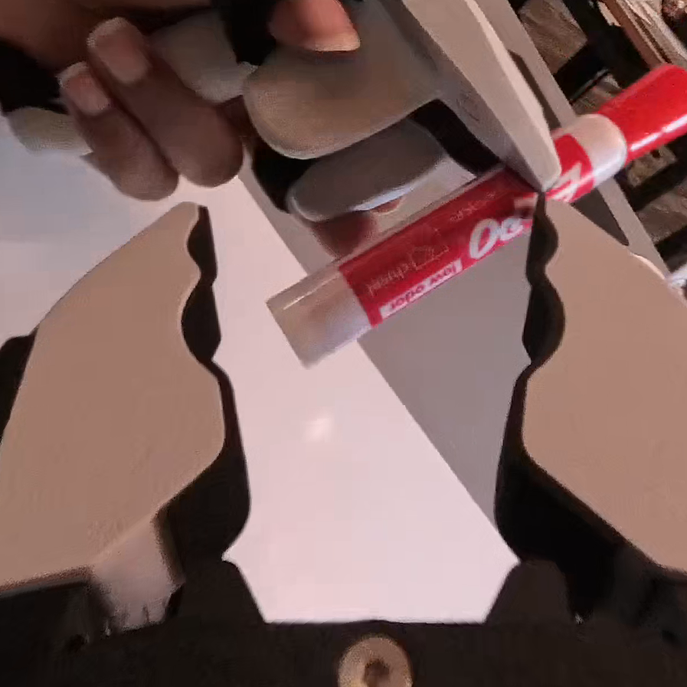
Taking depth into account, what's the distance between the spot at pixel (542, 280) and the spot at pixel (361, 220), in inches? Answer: Roughly 3.5 inches.
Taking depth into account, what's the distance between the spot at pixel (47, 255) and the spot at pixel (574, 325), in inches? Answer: Roughly 7.0 inches.
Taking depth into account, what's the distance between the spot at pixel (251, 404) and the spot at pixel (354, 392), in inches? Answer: Roughly 2.0 inches.
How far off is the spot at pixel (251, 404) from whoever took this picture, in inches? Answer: 9.1 inches from the camera.
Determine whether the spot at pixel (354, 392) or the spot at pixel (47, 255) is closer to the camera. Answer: The nearer one is the spot at pixel (47, 255).
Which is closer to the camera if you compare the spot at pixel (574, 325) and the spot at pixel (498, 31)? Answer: The spot at pixel (574, 325) sits closer.
